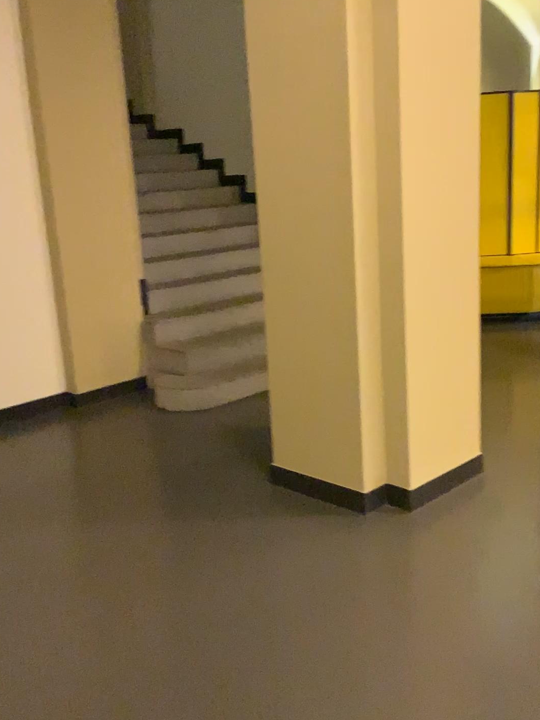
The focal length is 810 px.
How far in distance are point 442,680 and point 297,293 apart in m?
1.62

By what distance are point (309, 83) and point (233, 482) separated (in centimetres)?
178

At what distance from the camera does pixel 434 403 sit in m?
3.41

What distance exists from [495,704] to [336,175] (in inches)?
75.2

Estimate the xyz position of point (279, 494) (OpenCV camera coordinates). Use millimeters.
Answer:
(41, 590, 3568)

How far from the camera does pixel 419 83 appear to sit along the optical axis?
3089mm

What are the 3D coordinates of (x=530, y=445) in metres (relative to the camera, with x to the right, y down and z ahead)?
(1.28, 0.42, 3.96)

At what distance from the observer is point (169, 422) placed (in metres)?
4.71

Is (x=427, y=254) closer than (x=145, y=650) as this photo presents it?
No

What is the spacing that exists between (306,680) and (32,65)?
3922mm

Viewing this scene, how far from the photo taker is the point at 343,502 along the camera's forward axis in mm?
3413

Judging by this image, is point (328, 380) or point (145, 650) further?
point (328, 380)

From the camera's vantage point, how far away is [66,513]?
138 inches

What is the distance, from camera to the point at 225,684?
2.27 m

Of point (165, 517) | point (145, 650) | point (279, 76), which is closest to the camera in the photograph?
point (145, 650)

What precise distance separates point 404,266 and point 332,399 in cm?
62

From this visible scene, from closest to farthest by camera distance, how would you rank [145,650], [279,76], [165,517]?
[145,650], [279,76], [165,517]

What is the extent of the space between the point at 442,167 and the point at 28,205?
2700 millimetres

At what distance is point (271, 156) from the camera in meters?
3.27

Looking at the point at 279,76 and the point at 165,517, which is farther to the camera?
the point at 165,517

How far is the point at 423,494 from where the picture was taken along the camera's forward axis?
3422mm

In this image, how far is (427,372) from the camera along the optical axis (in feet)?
11.0

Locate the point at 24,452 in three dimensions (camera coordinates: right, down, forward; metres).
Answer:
(-1.29, 0.49, 4.32)
